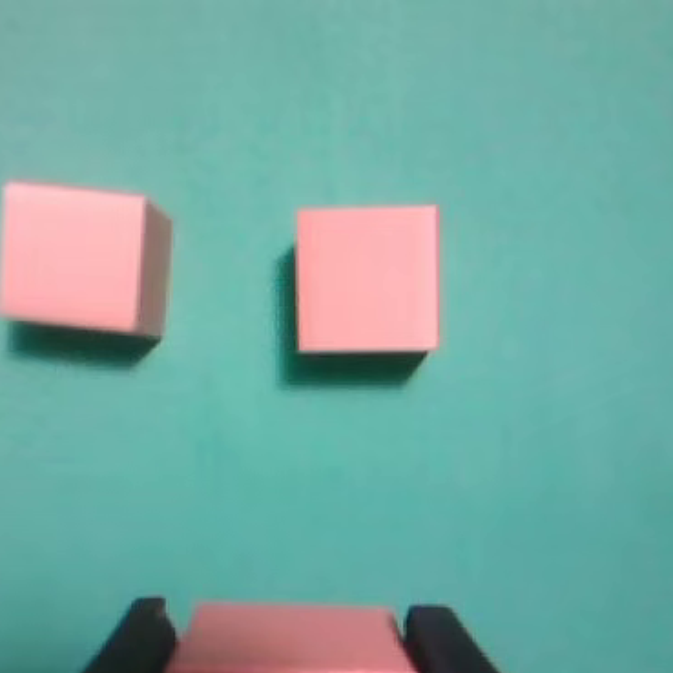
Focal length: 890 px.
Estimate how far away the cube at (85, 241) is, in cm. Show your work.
Physical span ≈ 2.8 cm
Opposite edges: (76, 326), (91, 190)
Apparent span = √((91 − 76)² + (326 − 190)²) = 137 px
Distance from the camera = focal length × physical span / apparent span = 890 × 2.8 / 137 = 18.2 cm
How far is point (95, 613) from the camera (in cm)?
21.8
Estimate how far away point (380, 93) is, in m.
0.22
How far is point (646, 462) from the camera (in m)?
0.22
